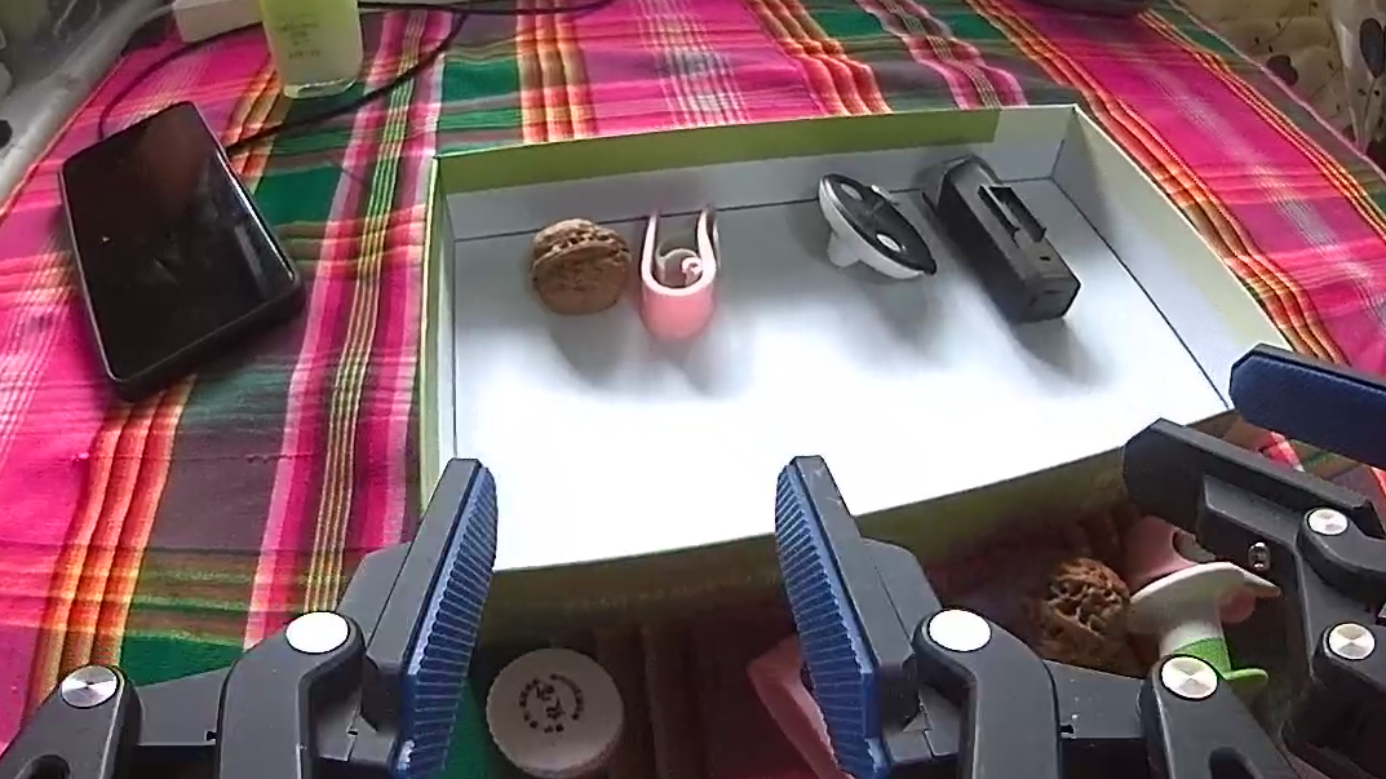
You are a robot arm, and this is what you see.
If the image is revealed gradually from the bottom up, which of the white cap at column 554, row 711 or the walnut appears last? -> The walnut.
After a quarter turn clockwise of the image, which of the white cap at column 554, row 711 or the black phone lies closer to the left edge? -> The white cap.
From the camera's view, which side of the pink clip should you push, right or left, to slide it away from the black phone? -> Left.
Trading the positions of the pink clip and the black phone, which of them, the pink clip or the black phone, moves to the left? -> The pink clip.
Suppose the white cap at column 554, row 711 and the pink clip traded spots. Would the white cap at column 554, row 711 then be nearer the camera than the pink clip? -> No.
